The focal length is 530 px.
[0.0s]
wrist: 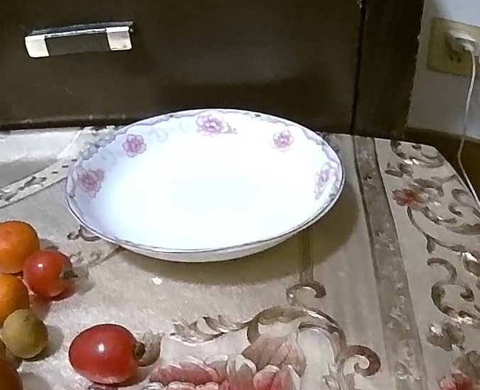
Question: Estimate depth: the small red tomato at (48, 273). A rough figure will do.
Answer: Estimated at 0.28 m.

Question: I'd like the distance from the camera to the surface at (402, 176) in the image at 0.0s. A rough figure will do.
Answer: Maybe 0.41 m.

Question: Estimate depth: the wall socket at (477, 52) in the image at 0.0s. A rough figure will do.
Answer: Looks like 0.77 m.

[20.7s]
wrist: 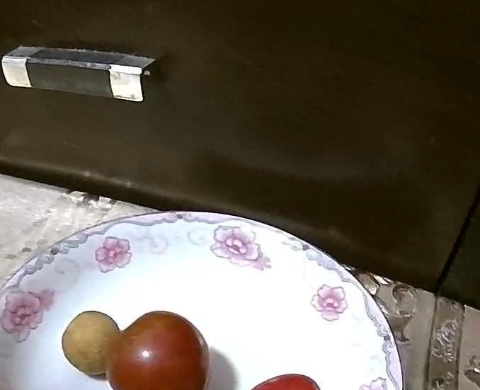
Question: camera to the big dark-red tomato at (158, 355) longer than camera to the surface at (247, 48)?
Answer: no

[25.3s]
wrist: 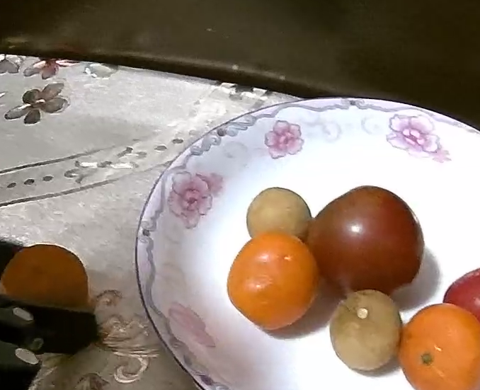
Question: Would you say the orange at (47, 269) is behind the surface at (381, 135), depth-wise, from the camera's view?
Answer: no

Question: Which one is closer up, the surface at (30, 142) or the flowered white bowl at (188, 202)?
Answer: The closer one is the flowered white bowl at (188, 202).

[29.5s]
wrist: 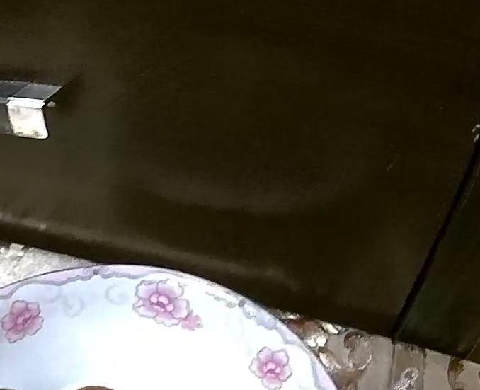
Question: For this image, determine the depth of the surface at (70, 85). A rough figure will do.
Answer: I'd estimate 0.23 m.

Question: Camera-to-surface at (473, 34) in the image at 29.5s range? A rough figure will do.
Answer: Approximately 0.18 m.

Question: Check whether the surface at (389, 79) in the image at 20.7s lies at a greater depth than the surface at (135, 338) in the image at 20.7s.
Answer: yes

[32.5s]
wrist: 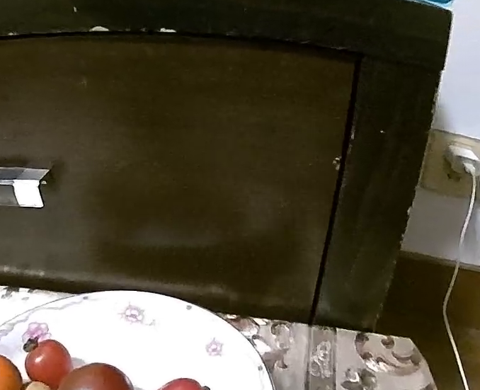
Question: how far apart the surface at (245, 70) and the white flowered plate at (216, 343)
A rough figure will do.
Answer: Just about 0.16 m.

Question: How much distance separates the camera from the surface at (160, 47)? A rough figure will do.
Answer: Approximately 0.29 m.

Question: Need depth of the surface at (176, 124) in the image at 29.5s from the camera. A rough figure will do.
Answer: Roughly 0.23 m from the viewpoint.

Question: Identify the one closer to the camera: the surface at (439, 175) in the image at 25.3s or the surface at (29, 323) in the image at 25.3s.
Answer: The surface at (29, 323) in the image at 25.3s sits closer.

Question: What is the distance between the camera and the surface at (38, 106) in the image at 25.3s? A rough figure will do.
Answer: I'd estimate 0.33 m.

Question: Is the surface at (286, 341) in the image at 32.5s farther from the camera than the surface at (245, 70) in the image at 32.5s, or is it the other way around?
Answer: The surface at (286, 341) in the image at 32.5s is further.

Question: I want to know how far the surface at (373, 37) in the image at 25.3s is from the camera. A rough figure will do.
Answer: Maybe 0.27 m.

